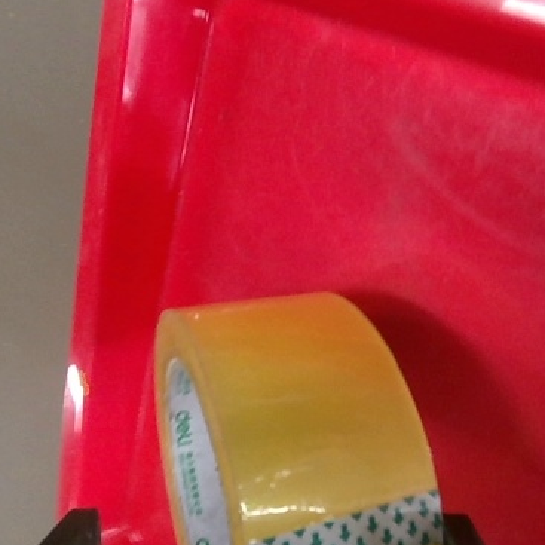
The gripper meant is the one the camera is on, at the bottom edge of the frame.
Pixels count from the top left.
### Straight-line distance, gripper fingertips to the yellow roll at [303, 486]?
1.7 inches.

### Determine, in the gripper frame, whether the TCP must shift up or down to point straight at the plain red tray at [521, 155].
Up.

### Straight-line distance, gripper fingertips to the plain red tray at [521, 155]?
4.9 inches.

